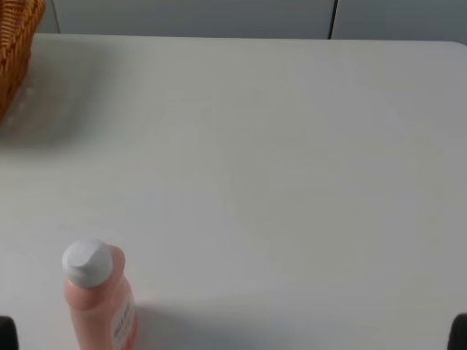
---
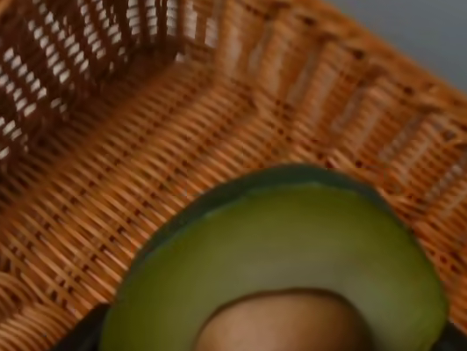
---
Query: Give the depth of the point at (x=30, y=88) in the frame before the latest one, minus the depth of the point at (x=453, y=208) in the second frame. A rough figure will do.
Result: 13 inches.
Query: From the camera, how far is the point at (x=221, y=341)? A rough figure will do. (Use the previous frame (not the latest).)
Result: 16 inches.
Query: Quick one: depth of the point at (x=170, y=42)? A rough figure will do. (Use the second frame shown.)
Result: 12 inches.
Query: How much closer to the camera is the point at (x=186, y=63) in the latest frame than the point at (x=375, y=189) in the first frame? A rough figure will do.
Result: 8 inches.
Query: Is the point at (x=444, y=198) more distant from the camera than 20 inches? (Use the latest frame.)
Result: No.
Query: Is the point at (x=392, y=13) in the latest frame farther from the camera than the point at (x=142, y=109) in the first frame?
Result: No.
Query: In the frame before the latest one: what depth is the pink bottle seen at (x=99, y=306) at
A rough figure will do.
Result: 13 inches.
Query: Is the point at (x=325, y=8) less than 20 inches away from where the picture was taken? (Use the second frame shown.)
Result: Yes.
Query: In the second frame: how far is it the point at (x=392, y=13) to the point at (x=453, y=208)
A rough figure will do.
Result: 6 inches.
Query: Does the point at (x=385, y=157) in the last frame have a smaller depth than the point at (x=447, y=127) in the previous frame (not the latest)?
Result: Yes.
